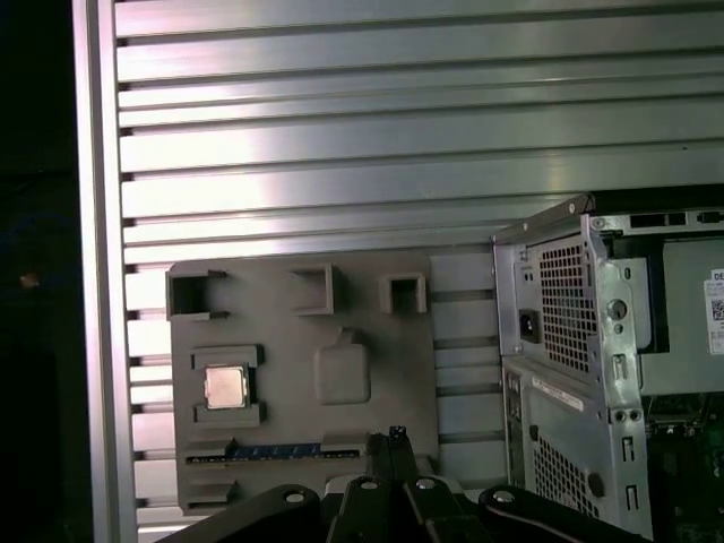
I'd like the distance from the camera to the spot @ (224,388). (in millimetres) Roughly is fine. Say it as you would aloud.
three hundred fifty-nine millimetres
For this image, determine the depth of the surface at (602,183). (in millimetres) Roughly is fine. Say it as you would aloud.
three hundred eighty-three millimetres
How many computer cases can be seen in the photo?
There is one computer case.
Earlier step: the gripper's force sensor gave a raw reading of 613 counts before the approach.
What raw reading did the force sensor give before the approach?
613 counts
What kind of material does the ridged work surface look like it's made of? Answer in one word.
Metal
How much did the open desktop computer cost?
The photo can't tell me what the computer cost.
